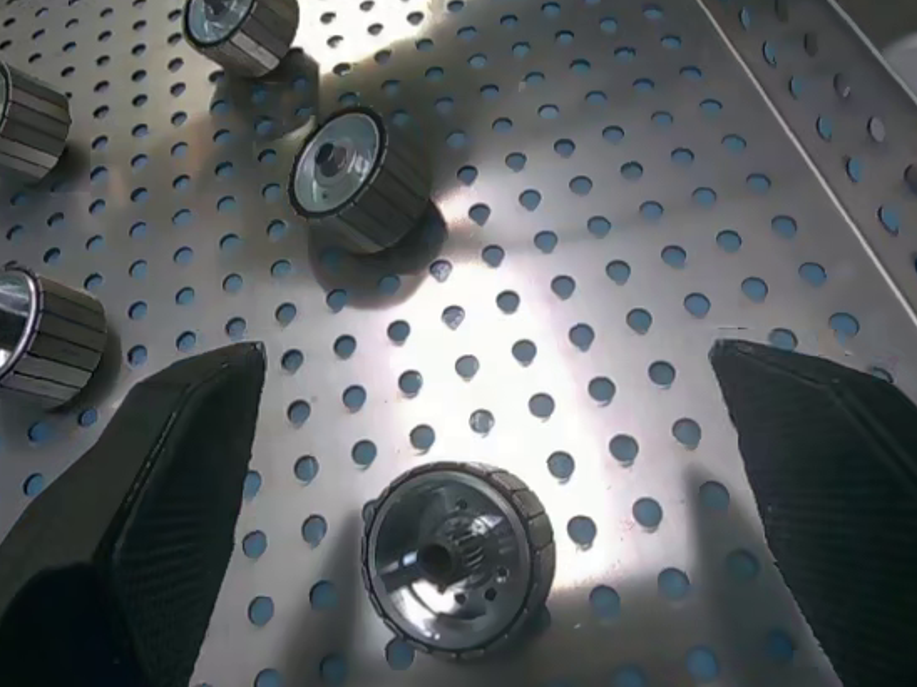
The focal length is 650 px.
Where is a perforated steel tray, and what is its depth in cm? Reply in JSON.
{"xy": [678, 156], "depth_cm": 17.8}
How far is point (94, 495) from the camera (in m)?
0.06
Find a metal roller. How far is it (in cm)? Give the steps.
Pixel: (27, 343)
Endpoints: (13, 398), (45, 278)
Span in the image = sqrt((45 - 13)**2 + (398 - 278)**2) = 124 px
Real span ~ 3.2 cm
Depth = focal length * real span / span in the image = 650 * 3.2 / 124 = 16.8 cm
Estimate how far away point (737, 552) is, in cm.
13.2
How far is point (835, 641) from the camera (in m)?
0.08
